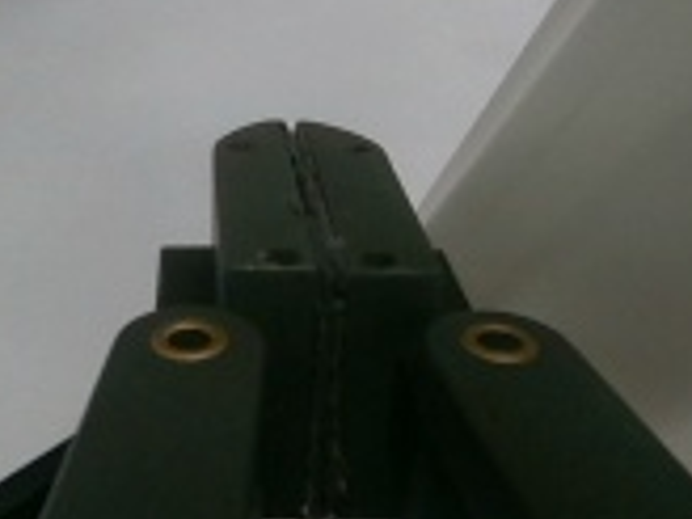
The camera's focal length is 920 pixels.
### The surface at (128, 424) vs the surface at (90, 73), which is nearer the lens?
surface at (128, 424)

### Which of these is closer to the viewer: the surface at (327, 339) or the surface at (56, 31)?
surface at (327, 339)

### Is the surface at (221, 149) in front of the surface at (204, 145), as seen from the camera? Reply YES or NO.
YES

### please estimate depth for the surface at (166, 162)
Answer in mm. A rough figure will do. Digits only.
135

